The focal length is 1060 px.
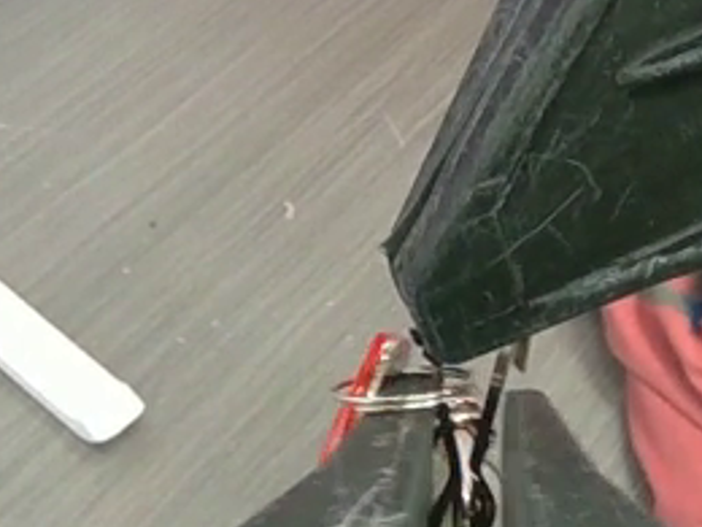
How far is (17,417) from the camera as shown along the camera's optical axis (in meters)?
0.573

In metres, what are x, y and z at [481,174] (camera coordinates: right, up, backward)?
(0.014, 0.009, -0.110)

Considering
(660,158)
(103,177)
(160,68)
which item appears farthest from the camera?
(160,68)

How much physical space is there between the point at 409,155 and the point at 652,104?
56.9 centimetres

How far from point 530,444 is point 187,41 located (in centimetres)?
65.4

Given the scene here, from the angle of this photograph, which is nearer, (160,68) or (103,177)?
(103,177)

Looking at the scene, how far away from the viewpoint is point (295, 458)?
559mm

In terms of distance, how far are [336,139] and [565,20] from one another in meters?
0.581

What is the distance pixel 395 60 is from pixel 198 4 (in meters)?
0.144

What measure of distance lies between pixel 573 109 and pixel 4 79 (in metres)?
0.657

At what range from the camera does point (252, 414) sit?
0.573 metres

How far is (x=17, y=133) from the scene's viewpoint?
68.3cm

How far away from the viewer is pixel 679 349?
21.15 inches

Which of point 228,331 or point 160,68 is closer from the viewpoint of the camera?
point 228,331

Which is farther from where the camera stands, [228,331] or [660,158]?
[228,331]

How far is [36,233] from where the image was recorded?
0.640m

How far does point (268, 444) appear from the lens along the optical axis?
564 mm

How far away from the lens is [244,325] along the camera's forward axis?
605 millimetres

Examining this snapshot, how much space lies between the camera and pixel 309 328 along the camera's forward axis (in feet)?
1.981

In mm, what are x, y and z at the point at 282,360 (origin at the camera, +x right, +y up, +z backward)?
(-36, -54, -592)

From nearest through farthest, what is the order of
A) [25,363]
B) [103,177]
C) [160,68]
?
[25,363] < [103,177] < [160,68]

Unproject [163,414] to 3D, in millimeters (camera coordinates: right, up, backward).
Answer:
(-98, -80, -573)

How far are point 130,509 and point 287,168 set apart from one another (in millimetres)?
233
